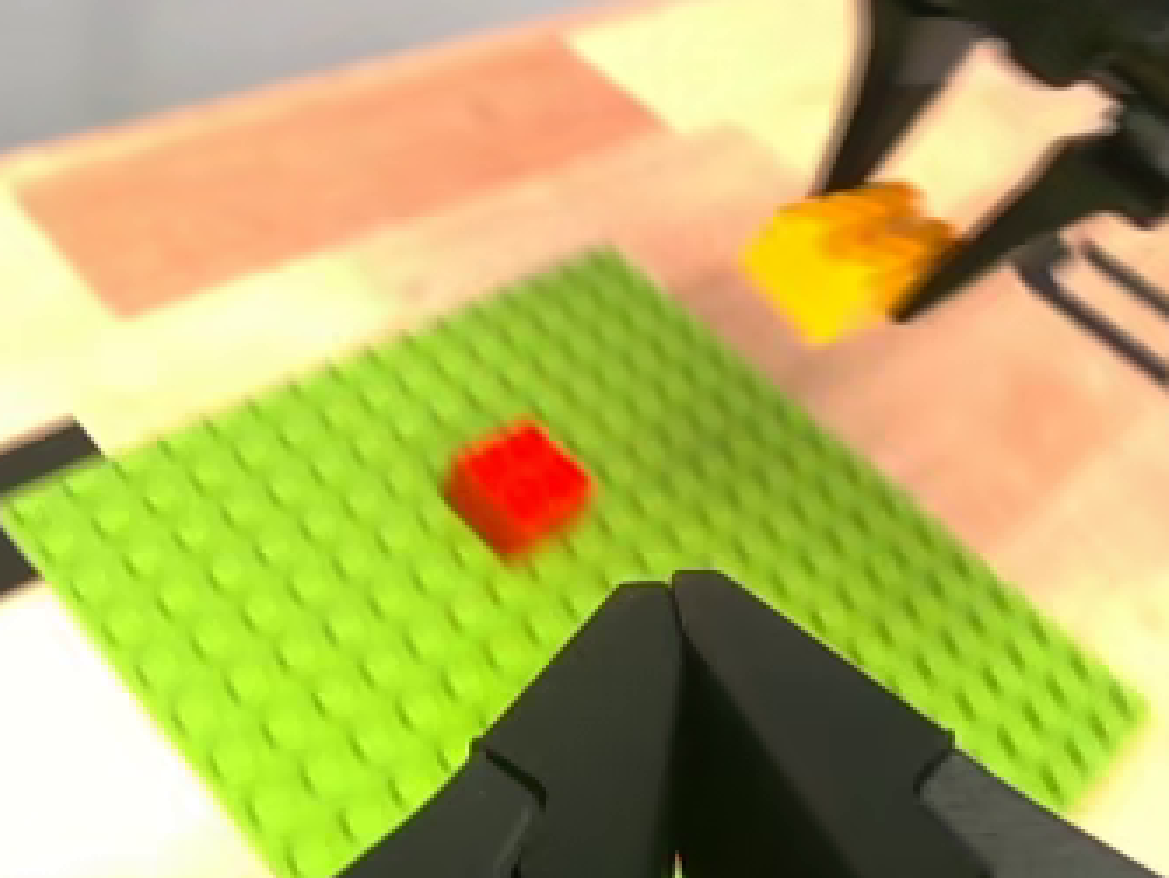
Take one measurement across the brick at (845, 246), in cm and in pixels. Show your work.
Real size ≈ 3.9 cm
Edge pixels: (800, 201), (901, 302)
Apparent size = √((901 - 800)² + (302 - 201)²) = 143 px
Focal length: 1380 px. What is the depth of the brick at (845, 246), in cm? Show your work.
Distance from the camera = focal length × real size / apparent size = 1380 × 3.9 / 143 = 37.6 cm
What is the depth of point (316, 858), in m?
0.328
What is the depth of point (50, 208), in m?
0.472
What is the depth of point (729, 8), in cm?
72.9
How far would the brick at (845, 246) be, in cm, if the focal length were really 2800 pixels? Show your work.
Distance from the camera = focal length × real size / apparent size = 2800 × 3.9 / 143 = 76.4 cm
